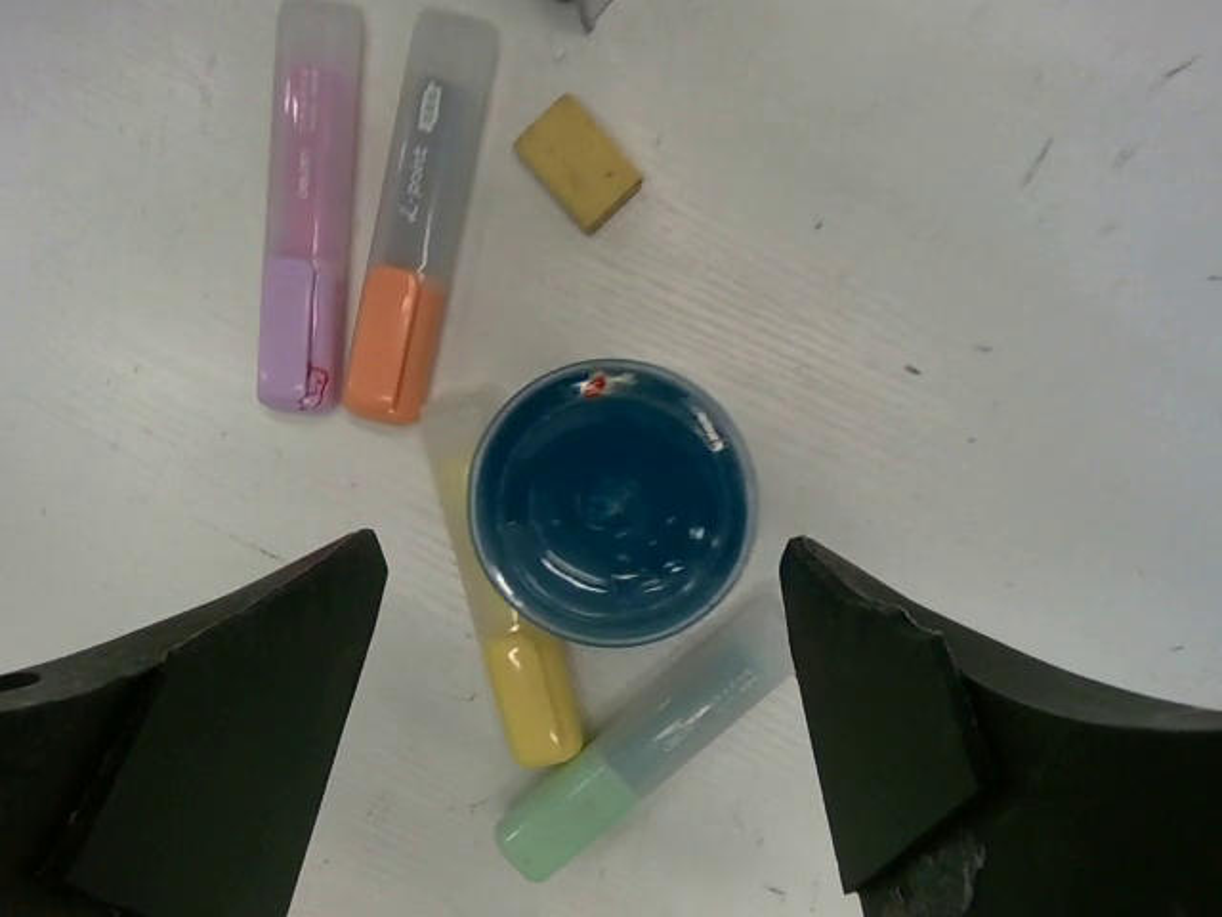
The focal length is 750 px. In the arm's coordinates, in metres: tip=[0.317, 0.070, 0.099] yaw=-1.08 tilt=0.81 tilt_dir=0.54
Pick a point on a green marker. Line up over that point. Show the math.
Green marker: pixel (697, 698)
Where the gripper would land: (587, 538)
Error right in the image ≈ 0.030 m
Error up in the image ≈ -0.059 m
Image right, in the arm's axes = (cos(yaw), sin(yaw)) = (cos(-1.08), sin(-1.08)) = (0.471, -0.882)
Image up, in the arm's axes = (-sin(yaw), cos(yaw)) = (0.882, 0.471)
Move = error right × image right + error up × image up = 0.030 × (0.471, -0.882) + (-0.059) × (0.882, 0.471) = (-0.038, -0.054) m
Target = tip + move = (0.317, 0.070) + (-0.038, -0.054) = (0.279, 0.016) m
Length of the move = √((-0.038)² + (-0.054)²) = 0.066 m
Lined up already (within 0.02 m)? 0.066 ≥ 0.02, so no
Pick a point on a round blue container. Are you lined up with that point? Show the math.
Round blue container: pixel (613, 482)
Where the gripper would land: (587, 538)
Error right in the image ≈ 0.007 m
Error up in the image ≈ 0.012 m
Image right, in the arm's axes = (cos(yaw), sin(yaw)) = (cos(-1.08), sin(-1.08)) = (0.471, -0.882)
Image up, in the arm's axes = (-sin(yaw), cos(yaw)) = (0.882, 0.471)
Move = error right × image right + error up × image up = 0.007 × (0.471, -0.882) + 0.012 × (0.882, 0.471) = (0.014, -0.001) m
Target = tip + move = (0.317, 0.070) + (0.014, -0.001) = (0.331, 0.069) m
Length of the move = √(0.014² + (-0.001)²) = 0.014 m
Lined up (within 0.02 m)? 0.014 < 0.02, so yes
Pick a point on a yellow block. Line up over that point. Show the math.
Yellow block: pixel (569, 153)
Where the gripper would land: (587, 538)
Error right in the image ≈ -0.010 m
Error up in the image ≈ 0.100 m
Image right, in the arm's axes = (cos(yaw), sin(yaw)) = (cos(-1.08), sin(-1.08)) = (0.471, -0.882)
Image up, in the arm's axes = (-sin(yaw), cos(yaw)) = (0.882, 0.471)
Move = error right × image right + error up × image up = -0.010 × (0.471, -0.882) + 0.100 × (0.882, 0.471) = (0.083, 0.056) m
Target = tip + move = (0.317, 0.070) + (0.083, 0.056) = (0.400, 0.126) m
Length of the move = √(0.083² + 0.056²) = 0.100 m
Lined up already (within 0.02 m)? 0.100 ≥ 0.02, so no
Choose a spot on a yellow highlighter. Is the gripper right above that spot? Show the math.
Yellow highlighter: pixel (524, 658)
Where the gripper would land: (587, 538)
Error right in the image ≈ -0.022 m
Error up in the image ≈ -0.046 m
Image right, in the arm's axes = (cos(yaw), sin(yaw)) = (cos(-1.08), sin(-1.08)) = (0.471, -0.882)
Image up, in the arm's axes = (-sin(yaw), cos(yaw)) = (0.882, 0.471)
Move = error right × image right + error up × image up = -0.022 × (0.471, -0.882) + (-0.046) × (0.882, 0.471) = (-0.051, -0.002) m
Target = tip + move = (0.317, 0.070) + (-0.051, -0.002) = (0.266, 0.068) m
Length of the move = √((-0.051)² + (-0.002)²) = 0.051 m
Lined up (within 0.02 m)? 0.051 ≥ 0.02, so no
